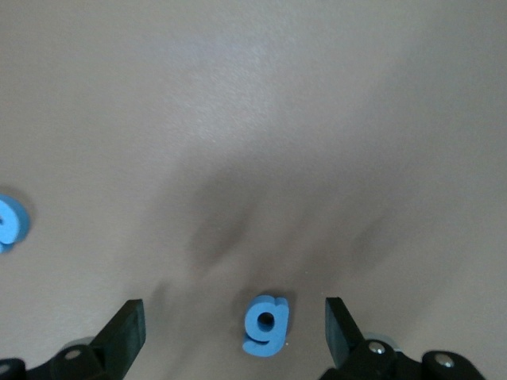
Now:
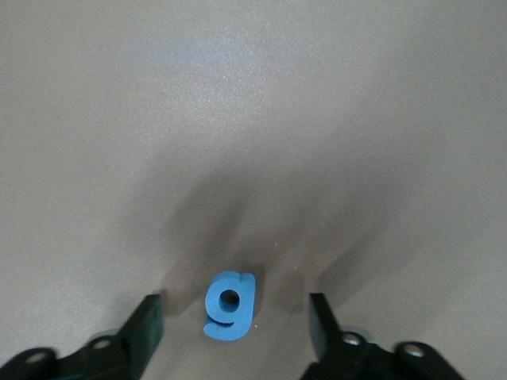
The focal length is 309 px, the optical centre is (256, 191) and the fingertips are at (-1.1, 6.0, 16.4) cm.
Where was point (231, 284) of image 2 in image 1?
[268, 307]
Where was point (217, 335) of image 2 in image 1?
[254, 351]
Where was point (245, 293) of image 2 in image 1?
[280, 315]
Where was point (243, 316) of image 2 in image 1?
[277, 335]
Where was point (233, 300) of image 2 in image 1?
[269, 321]
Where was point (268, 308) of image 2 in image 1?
[298, 328]
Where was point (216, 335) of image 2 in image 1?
[253, 352]
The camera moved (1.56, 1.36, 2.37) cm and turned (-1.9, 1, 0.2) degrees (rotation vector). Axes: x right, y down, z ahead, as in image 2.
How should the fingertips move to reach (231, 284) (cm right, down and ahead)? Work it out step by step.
Same point in image 1: (268, 307)
Lens distortion: small
Corrected for the turn = (268, 307) rotated by (1.9, -1, -0.2) degrees = (263, 295)
Disparity in x = 263 − 231 = 32 px
Pixels from centre = 263 − 256 = 7 px
Depth = (focal length × move right − pixels from centre × move ahead) ÷ disparity = (309 × 1.56 − 7 × 2.37) ÷ 32 = (482.04 − 16.59) ÷ 32 = 465.45 ÷ 32 = 14.5 cm
Right of the camera = (x − centre x) × depth ÷ focal length = (231 − 256) × 14.5 ÷ 309 = -1.2 cm
Down from the camera = (y − centre y) × depth ÷ focal length = (284 − 191) × 14.5 ÷ 309 = 4.4 cm
Offset = (right, down, depth) − fingertips = (-1.2, 4.4, 14.5) − (-1.1, 6.0, 16.4) = (-0.1, -1.6, -1.9) cm
If I closed now, would that point be between the fingertips? maybe
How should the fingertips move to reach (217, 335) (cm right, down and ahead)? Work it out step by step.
Same point in image 1: (254, 351)
Lens distortion: small
Corrected for the turn = (254, 351) rotated by (1.9, -1, -0.2) degrees = (249, 338)
Disparity in x = 249 − 217 = 32 px
Pixels from centre = 249 − 256 = -7 px
Depth = (focal length × move right − pixels from centre × move ahead) ÷ disparity = (309 × 1.56 − (-7) × 2.37) ÷ 32 = (482.04 − (-16.59)) ÷ 32 = 498.63 ÷ 32 = 15.6 cm
Right of the camera = (x − centre x) × depth ÷ focal length = (217 − 256) × 15.6 ÷ 309 = -2.0 cm
Down from the camera = (y − centre y) × depth ÷ focal length = (335 − 191) × 15.6 ÷ 309 = 7.3 cm
Offset = (right, down, depth) − fingertips = (-2.0, 7.3, 15.6) − (-1.1, 6.0, 16.4) = (-0.9, 1.3, -0.8) cm
If I closed now, would that point be between the fingertips? maybe
